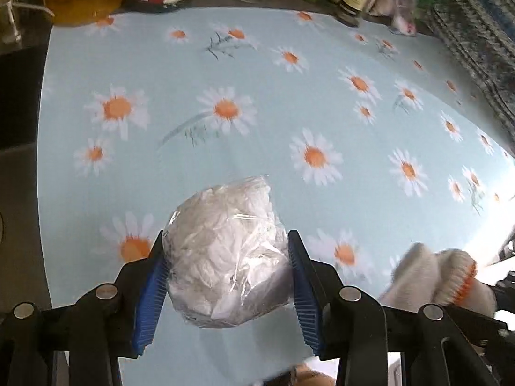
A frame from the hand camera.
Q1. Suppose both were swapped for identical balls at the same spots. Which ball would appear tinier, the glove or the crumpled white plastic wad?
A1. the glove

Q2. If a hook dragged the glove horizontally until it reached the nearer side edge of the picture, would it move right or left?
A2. right

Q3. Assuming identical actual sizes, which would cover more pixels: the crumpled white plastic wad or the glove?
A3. the crumpled white plastic wad

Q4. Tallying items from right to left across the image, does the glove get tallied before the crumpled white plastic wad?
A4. yes

